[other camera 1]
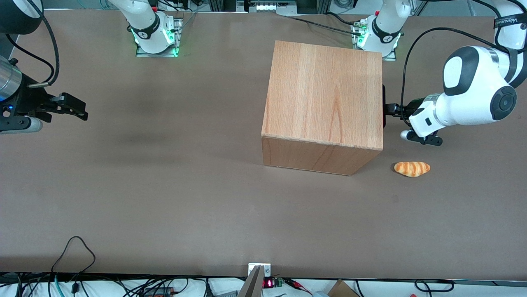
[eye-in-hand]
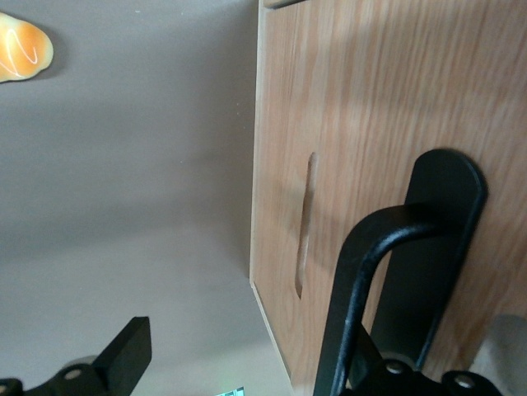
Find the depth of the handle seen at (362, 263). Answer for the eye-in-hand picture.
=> 11.0 cm.
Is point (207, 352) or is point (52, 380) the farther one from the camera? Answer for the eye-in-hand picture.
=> Point (207, 352).
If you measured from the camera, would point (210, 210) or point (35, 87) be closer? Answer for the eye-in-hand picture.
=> Point (35, 87).
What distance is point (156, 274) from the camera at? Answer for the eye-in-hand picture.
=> 39.0 cm.
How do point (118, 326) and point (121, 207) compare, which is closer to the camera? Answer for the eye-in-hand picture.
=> Point (121, 207).
